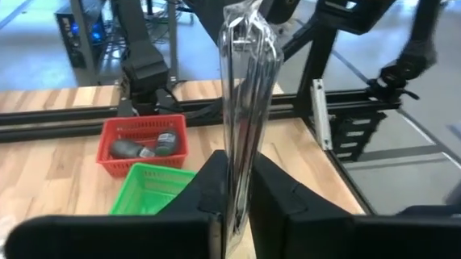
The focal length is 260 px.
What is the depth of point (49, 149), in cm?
51.6
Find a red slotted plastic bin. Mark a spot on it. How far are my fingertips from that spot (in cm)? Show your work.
Where the fingertips would meet: at (239, 161), depth ≈ 11.0 cm
Red slotted plastic bin: at (140, 129), depth ≈ 52.1 cm
Ahead = object depth - fingertip depth = 52.1 - 11.0 = 41.1 cm
Right of the fingertips ≈ -15.7 cm
Down from the fingertips ≈ 0.7 cm
Straight-line distance = √(ahead² + right² + down²) = √(41.1² + (-15.7)² + 0.7²) = 44.0 cm
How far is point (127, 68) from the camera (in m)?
0.469
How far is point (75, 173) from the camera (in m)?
0.474
